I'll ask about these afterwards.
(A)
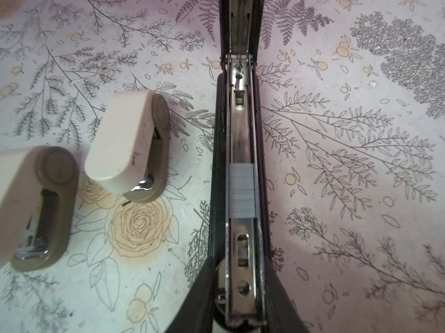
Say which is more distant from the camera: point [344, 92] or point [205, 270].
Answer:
Point [344, 92].
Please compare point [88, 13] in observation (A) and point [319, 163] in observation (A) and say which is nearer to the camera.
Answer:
Point [319, 163] in observation (A).
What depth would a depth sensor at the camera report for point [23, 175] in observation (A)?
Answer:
107 millimeters.
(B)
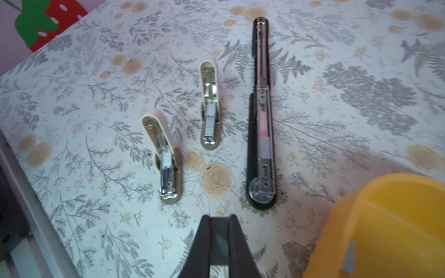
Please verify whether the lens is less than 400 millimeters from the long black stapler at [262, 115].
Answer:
Yes.
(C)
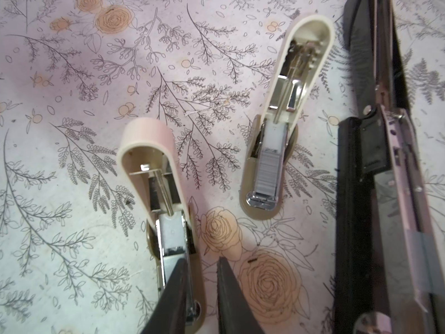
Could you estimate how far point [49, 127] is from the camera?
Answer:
140 millimeters.
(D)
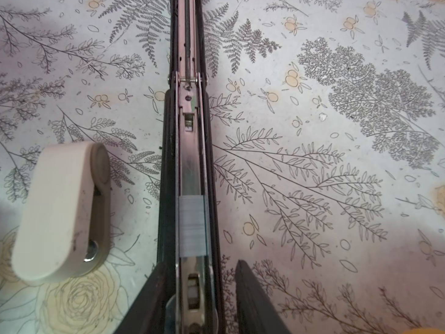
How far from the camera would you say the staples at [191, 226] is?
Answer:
94 millimeters.
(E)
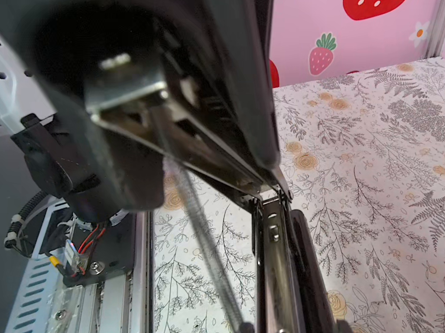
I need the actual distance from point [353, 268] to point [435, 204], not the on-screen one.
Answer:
159 millimeters.
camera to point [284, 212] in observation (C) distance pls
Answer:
136 millimeters.
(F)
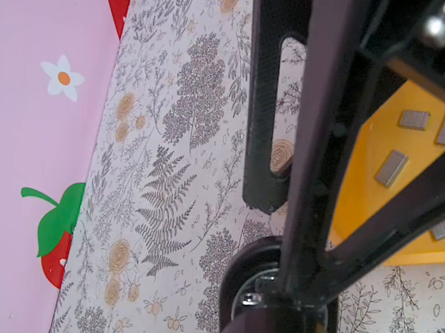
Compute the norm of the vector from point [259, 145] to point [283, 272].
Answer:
60 millimeters.
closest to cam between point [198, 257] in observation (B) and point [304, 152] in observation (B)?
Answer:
Point [198, 257] in observation (B).
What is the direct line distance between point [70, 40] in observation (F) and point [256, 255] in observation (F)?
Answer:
638 millimeters.
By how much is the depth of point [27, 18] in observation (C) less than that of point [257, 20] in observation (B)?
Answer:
95 millimeters.
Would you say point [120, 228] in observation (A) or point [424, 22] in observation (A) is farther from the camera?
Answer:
Point [424, 22] in observation (A).
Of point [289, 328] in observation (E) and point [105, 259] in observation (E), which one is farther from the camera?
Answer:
Point [105, 259] in observation (E).
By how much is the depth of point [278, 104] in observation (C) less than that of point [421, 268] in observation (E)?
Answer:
166 millimeters.
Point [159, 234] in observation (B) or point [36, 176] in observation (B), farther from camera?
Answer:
Point [36, 176] in observation (B).
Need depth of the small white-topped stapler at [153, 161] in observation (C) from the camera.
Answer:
75 millimeters.
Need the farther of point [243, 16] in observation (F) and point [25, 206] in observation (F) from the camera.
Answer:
Point [25, 206] in observation (F).
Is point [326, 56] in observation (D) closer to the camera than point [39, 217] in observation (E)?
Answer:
Yes.
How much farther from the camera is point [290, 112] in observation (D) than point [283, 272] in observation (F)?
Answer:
59 millimeters.
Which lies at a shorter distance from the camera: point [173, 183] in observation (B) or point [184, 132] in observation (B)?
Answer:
Point [173, 183] in observation (B).
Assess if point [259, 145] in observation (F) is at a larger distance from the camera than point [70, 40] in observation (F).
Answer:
No.
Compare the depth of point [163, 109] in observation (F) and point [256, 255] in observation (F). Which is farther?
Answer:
Point [163, 109] in observation (F).
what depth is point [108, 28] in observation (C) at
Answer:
176 millimeters.
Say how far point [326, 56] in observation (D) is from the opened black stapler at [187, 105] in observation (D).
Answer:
147 millimeters.
